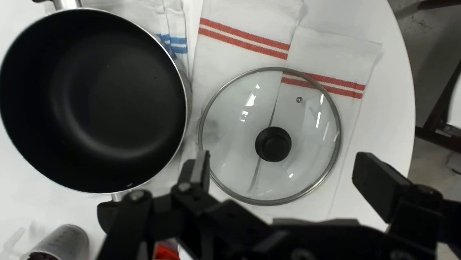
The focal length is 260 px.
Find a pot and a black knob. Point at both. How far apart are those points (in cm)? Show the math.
Pot: pixel (95, 87), depth ≈ 44.5 cm
Black knob: pixel (272, 143), depth ≈ 42.8 cm
Offset across the image ≈ 31.1 cm
Depth offset = 44.5 − 42.8 = 1.7 cm
Total distance = √(offset across the image² + depth offset²) = √(31.1² + 1.7²) = 31.1 cm
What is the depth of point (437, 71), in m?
1.20
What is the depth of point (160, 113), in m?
0.46
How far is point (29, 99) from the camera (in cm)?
39.2
